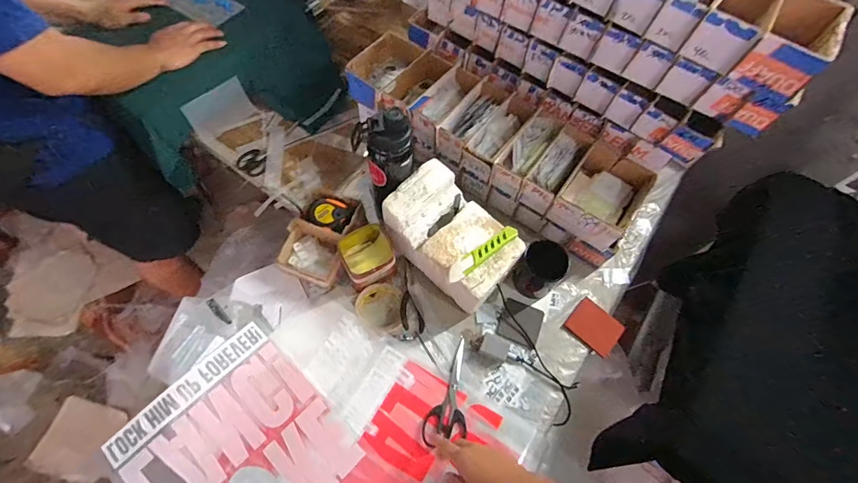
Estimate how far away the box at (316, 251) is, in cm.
74.3
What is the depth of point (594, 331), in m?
0.731
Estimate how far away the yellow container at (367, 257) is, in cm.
74.4
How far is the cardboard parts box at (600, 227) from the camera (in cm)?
72.6
